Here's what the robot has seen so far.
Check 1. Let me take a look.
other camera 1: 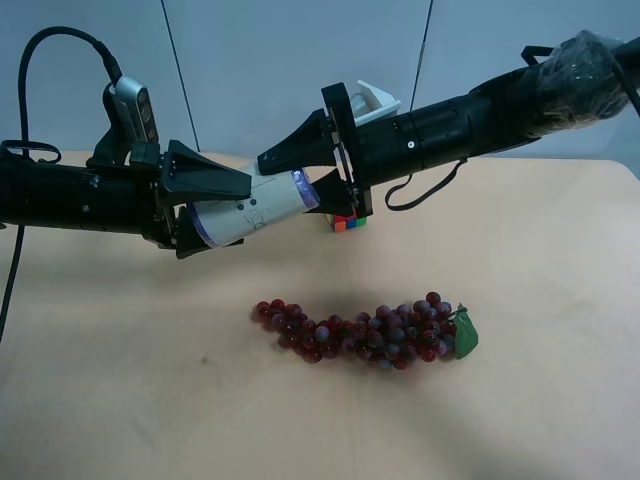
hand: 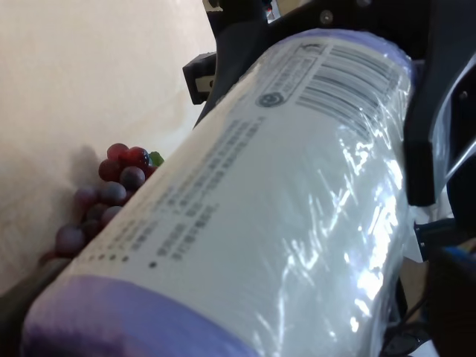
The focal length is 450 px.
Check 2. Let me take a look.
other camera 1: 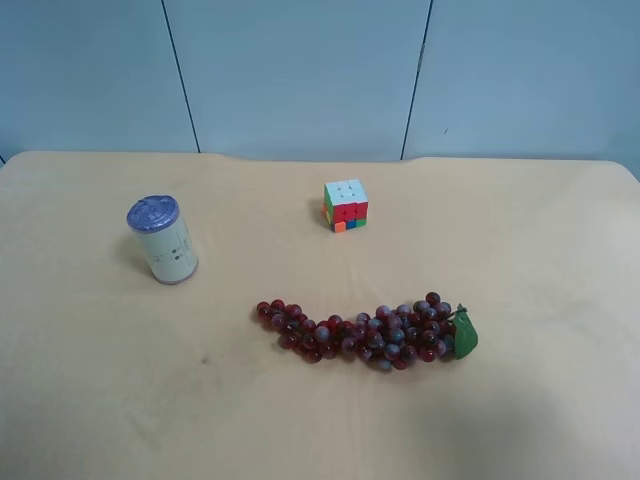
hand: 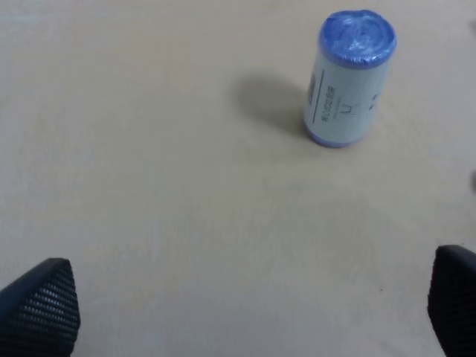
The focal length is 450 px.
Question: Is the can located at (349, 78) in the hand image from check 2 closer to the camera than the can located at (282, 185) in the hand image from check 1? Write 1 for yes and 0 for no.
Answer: 0

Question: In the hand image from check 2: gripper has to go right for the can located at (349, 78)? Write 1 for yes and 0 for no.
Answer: 1

